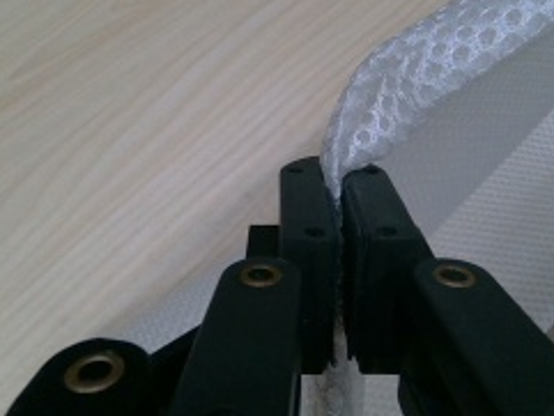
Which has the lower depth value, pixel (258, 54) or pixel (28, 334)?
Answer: Pixel (28, 334)
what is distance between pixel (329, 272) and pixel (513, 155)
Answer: 21.7 centimeters
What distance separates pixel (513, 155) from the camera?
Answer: 26.2 centimeters
